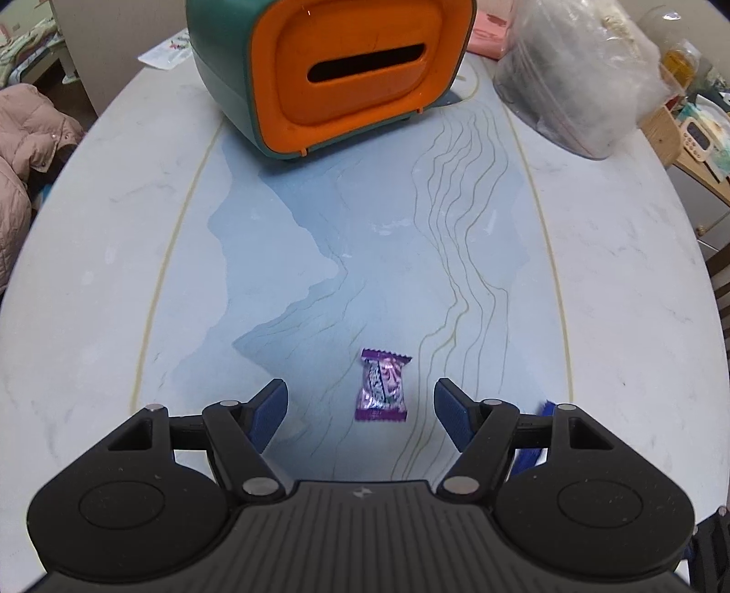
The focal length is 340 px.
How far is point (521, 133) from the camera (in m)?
0.30
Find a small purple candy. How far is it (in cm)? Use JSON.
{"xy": [382, 384], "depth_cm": 19.4}
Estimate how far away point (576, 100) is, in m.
0.25
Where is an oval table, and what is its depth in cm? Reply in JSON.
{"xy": [616, 283], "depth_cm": 24.6}
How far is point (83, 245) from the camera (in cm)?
20.7
